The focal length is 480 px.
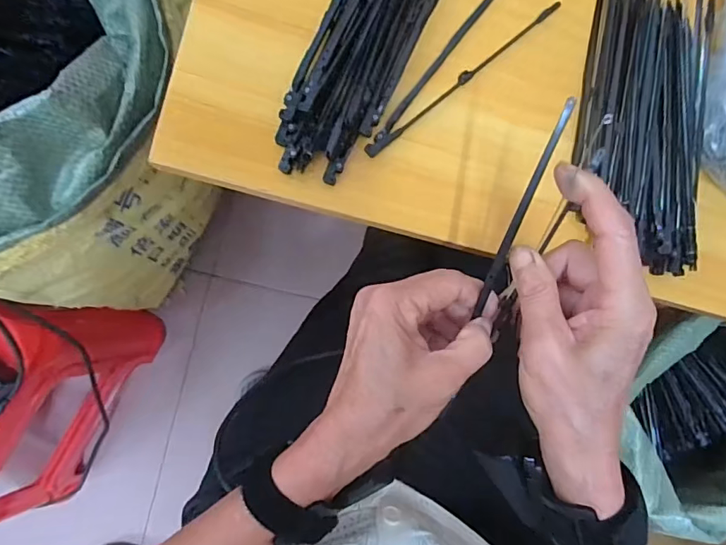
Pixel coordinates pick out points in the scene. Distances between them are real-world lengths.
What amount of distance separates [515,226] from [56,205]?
14.32 inches

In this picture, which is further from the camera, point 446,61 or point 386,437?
point 446,61

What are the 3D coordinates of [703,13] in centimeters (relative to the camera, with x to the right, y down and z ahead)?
(23.5, -17.7, 32.3)

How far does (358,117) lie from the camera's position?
0.307 metres

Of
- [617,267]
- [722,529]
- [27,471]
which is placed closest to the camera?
[617,267]

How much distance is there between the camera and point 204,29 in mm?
314

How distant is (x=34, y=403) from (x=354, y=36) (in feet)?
1.641

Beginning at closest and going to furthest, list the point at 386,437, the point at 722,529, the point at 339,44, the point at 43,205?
the point at 386,437, the point at 339,44, the point at 43,205, the point at 722,529

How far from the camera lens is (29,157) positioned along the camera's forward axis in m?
0.379

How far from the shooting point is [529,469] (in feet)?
0.861

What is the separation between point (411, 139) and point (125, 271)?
1.452ft

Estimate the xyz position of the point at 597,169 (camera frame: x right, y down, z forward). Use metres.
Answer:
(0.163, -0.071, 0.324)

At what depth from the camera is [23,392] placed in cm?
51.6

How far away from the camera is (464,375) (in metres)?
0.235

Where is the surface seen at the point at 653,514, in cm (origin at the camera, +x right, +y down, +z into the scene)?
(31.5, 26.2, 47.6)

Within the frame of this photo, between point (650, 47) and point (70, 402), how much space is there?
862 mm

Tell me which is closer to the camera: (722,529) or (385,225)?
(385,225)

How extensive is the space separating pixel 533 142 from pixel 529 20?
0.285 feet

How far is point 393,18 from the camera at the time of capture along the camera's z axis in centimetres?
31.9

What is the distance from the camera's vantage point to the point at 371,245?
59.0 centimetres

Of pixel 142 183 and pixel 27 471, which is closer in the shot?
pixel 142 183

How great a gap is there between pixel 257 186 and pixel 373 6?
0.136 m

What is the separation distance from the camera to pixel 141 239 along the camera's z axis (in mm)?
597
